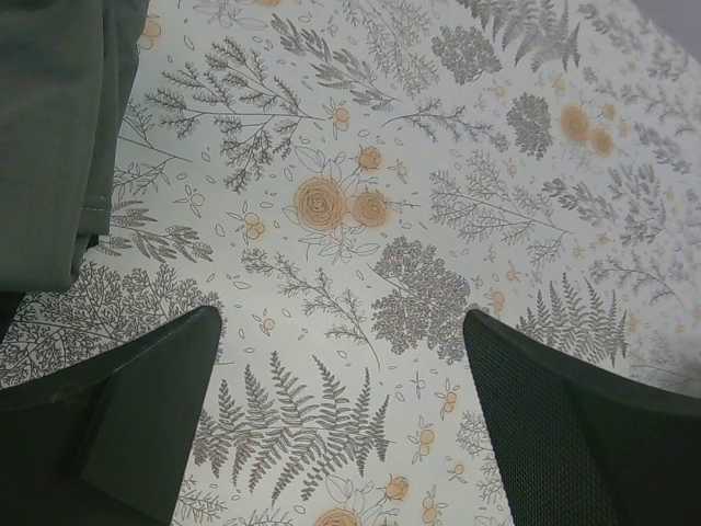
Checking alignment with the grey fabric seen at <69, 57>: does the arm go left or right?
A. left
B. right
A
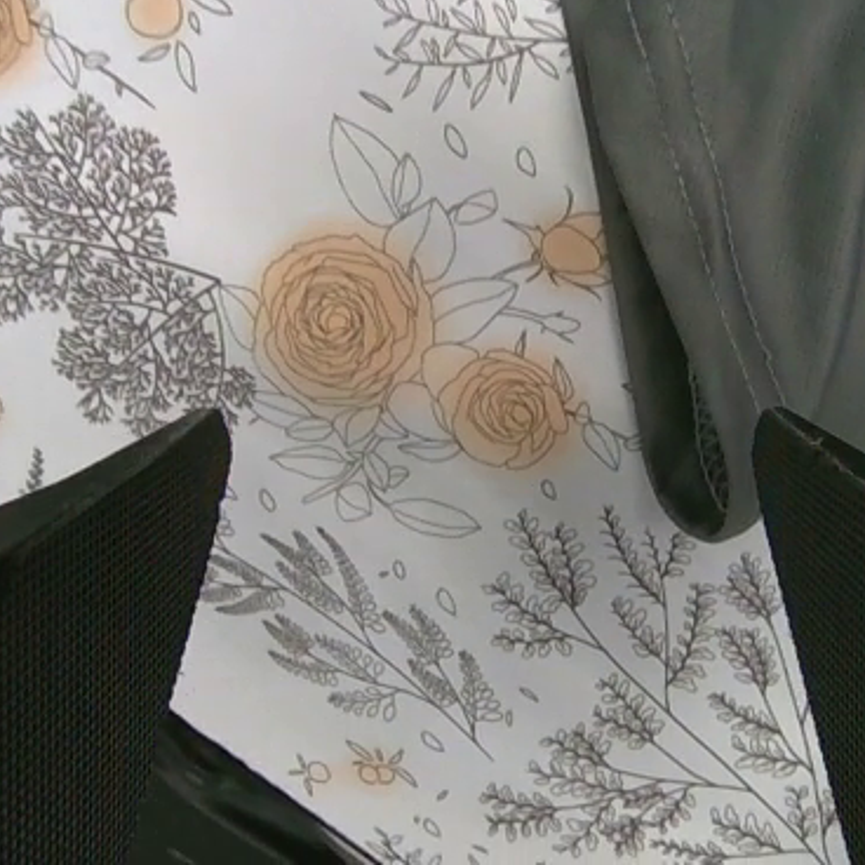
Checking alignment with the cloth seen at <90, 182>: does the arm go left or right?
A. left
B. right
A
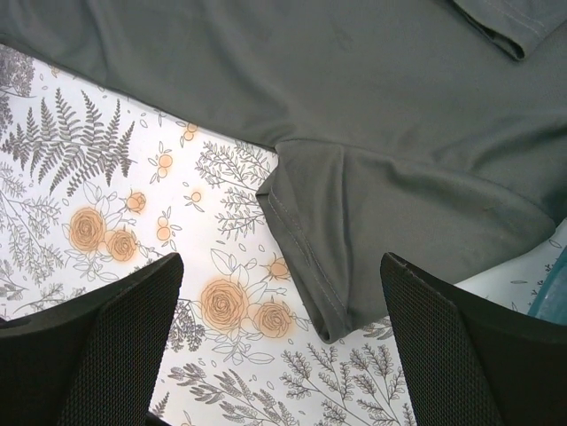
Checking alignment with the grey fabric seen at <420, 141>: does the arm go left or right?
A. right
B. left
A
